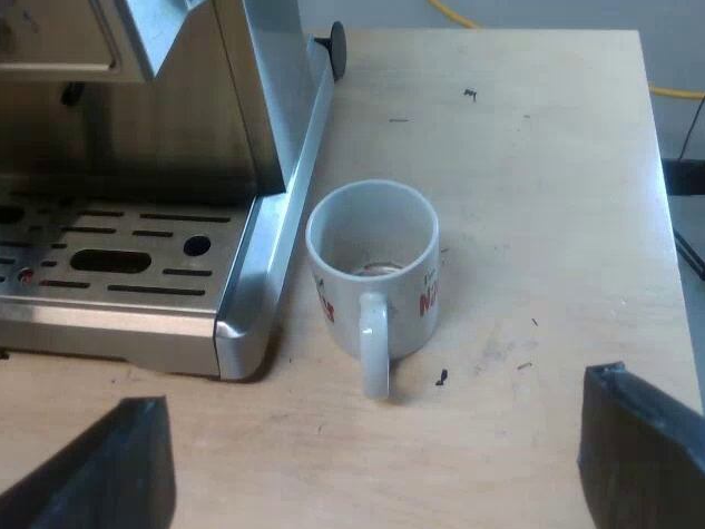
Of the mug @ [372, 265] and the counter @ [530, 165], the lower depth value goes to the mug.
Of the point at [379, 163] and the espresso machine @ [163, 109], the lower depth value goes to the espresso machine @ [163, 109].
Of the point at [468, 311] and the point at [216, 513], the lower depth value goes to the point at [216, 513].
